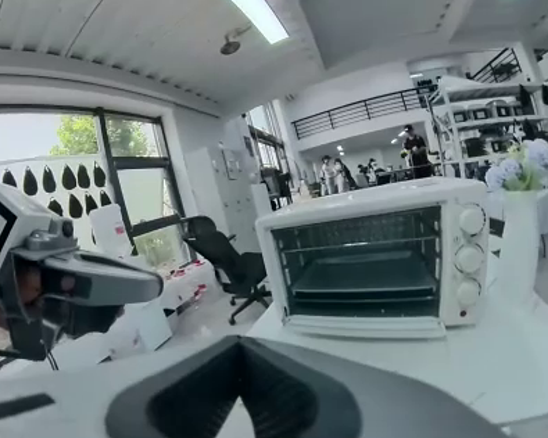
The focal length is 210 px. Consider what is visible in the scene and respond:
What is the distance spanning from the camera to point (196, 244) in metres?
1.534

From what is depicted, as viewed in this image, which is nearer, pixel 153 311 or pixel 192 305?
pixel 153 311

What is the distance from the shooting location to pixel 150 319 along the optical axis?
4.874 ft

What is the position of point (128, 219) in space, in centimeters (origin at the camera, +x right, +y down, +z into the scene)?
(-164.6, -1.8, 205.5)

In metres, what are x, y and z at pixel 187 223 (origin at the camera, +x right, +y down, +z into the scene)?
(-0.636, 0.030, 1.476)

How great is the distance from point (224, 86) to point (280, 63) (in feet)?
3.136

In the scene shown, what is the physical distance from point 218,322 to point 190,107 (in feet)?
9.845

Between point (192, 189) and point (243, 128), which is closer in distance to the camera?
point (192, 189)

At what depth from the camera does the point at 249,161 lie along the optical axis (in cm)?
346.7

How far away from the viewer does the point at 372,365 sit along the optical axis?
0.303 meters

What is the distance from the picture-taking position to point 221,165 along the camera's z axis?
8.871ft

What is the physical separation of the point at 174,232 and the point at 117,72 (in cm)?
214.8

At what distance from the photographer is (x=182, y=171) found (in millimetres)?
2723

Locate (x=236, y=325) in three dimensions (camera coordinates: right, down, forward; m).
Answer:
(-0.333, 0.985, 1.778)

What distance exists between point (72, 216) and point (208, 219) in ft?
4.795

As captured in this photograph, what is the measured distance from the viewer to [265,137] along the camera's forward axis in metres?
4.785

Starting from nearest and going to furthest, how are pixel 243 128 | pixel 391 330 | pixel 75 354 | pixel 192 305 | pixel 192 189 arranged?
pixel 391 330, pixel 75 354, pixel 192 305, pixel 192 189, pixel 243 128

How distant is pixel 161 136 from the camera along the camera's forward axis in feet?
8.843

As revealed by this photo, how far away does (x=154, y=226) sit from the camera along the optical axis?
7.996 feet

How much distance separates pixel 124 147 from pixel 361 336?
2.934m

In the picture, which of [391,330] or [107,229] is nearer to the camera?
[391,330]

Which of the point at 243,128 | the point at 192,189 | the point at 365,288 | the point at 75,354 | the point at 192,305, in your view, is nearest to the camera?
the point at 365,288

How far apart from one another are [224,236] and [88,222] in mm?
1520
